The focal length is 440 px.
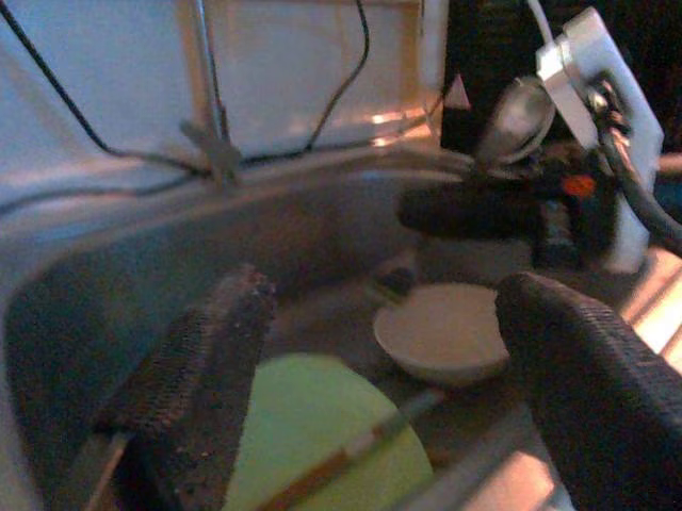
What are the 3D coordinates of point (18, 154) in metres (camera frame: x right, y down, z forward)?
(-0.300, -0.092, 0.398)

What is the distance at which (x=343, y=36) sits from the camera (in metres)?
0.598

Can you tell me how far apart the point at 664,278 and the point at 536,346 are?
0.786ft

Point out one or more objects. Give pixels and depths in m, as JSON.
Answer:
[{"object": "green plate", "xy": [309, 438], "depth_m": 0.366}]

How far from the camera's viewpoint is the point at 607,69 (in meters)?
0.153

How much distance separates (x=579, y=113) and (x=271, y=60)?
0.460 metres

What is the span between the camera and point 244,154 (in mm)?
561

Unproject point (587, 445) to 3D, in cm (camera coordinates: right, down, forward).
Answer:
(3.9, 3.0, 6.8)

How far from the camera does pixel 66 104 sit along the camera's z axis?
39.9 cm

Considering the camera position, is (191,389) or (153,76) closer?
(191,389)

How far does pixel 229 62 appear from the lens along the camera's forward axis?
1.661 ft

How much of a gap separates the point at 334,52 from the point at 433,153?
198mm

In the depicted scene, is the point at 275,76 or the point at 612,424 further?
the point at 275,76

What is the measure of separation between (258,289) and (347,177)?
1.510 feet

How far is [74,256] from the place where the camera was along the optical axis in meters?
0.365

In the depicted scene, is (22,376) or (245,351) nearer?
(245,351)

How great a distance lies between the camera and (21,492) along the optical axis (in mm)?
170

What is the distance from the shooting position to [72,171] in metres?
0.427
